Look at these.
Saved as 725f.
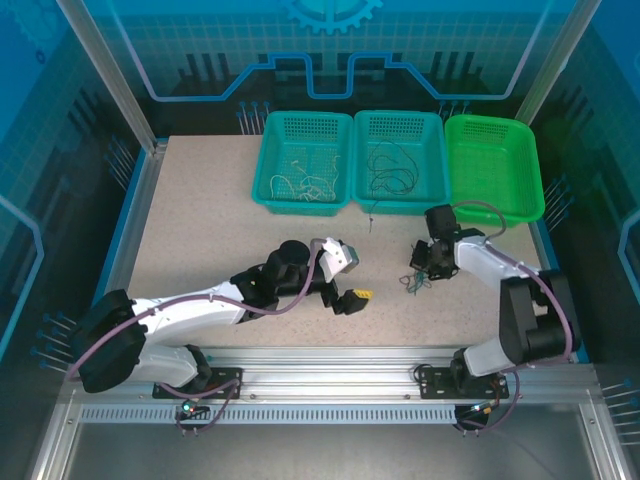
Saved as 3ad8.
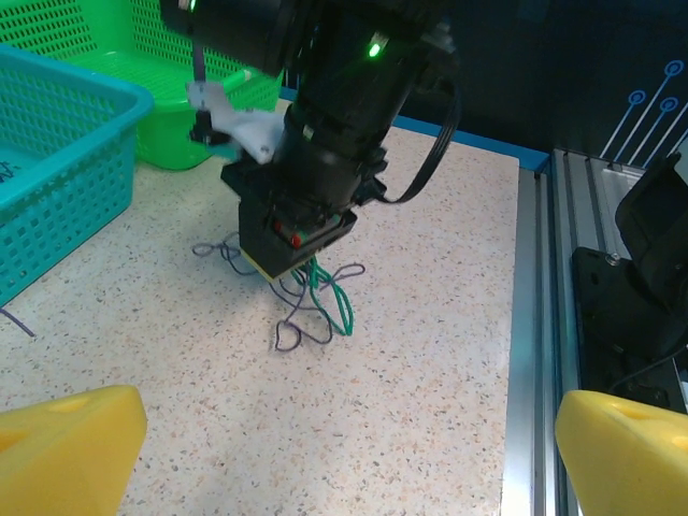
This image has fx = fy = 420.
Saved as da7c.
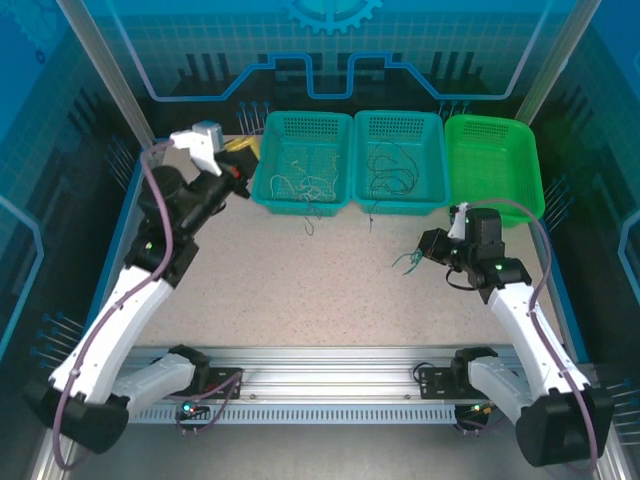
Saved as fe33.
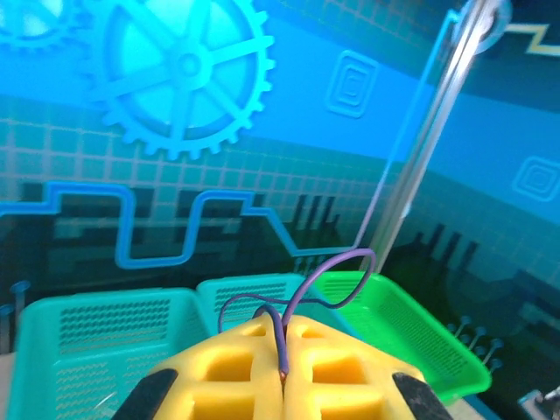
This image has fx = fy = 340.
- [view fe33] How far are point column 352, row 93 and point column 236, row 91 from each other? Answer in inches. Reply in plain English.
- The vector from point column 352, row 93 to point column 236, row 91 has a length of 10.0 in.
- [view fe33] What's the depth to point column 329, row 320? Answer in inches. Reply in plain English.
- From where the picture was taken, point column 329, row 320 is about 27.3 in away.
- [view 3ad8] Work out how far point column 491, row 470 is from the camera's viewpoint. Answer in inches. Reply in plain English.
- In camera coordinates, point column 491, row 470 has a depth of 10.6 in.
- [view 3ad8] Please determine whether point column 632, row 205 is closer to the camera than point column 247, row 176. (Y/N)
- N
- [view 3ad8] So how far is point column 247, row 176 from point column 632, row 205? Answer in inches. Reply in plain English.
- The Euclidean distance from point column 247, row 176 to point column 632, row 205 measures 10.4 in.
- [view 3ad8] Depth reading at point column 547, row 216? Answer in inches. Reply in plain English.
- Point column 547, row 216 sits 19.3 in from the camera.
